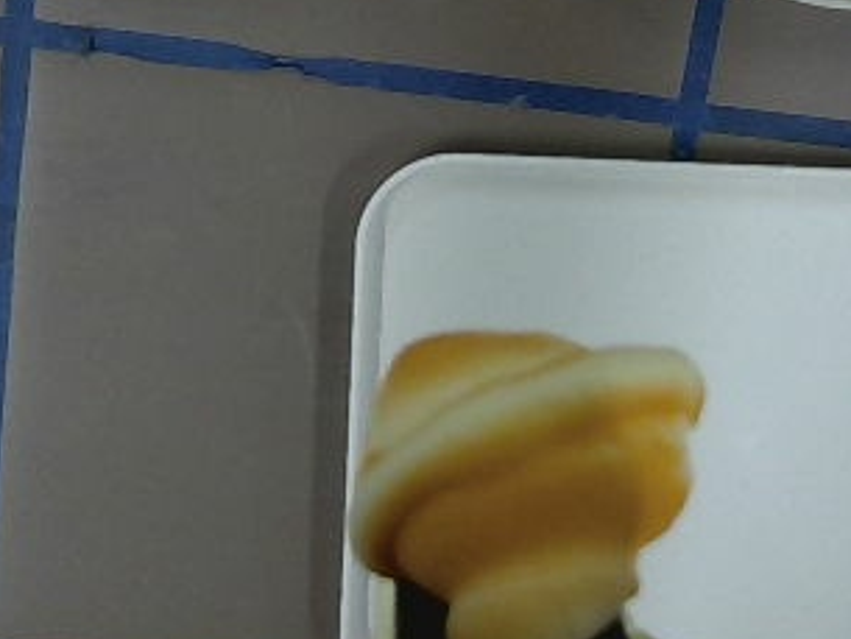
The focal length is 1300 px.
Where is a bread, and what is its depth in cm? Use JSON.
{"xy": [525, 459], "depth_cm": 12.6}
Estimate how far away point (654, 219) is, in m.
0.47
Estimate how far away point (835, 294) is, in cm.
47.5
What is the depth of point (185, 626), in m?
0.49
